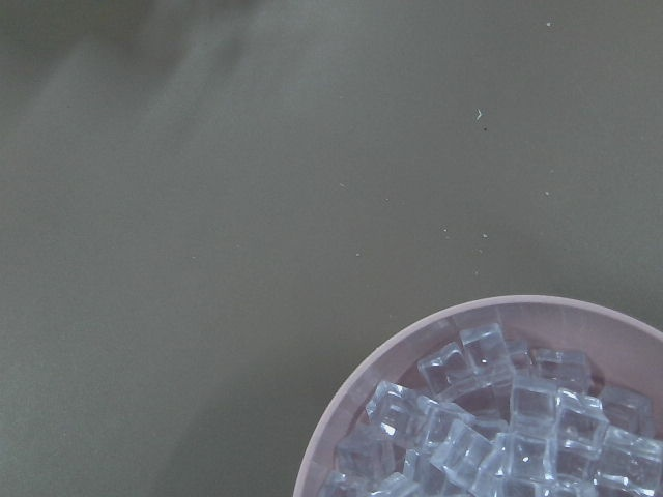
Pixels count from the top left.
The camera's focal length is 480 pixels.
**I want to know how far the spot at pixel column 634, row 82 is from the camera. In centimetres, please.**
The camera is 32.2 cm from the spot at pixel column 634, row 82.

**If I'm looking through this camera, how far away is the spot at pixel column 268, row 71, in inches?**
Maybe 13.7 in.

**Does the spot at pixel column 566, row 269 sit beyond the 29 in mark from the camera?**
No

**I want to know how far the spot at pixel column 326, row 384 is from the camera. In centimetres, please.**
Around 29.5 cm.

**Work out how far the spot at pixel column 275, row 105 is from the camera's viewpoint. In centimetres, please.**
Maybe 34.1 cm.

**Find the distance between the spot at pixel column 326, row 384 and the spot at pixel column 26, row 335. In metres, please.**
Somewhere around 0.201 m.

